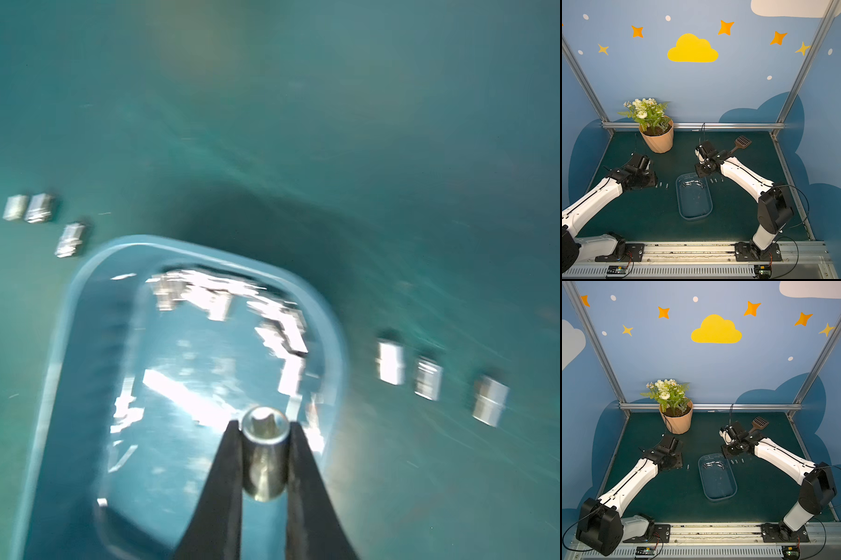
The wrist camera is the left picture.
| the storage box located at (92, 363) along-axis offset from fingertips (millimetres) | 111 |
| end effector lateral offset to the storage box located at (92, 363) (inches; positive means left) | +4 |
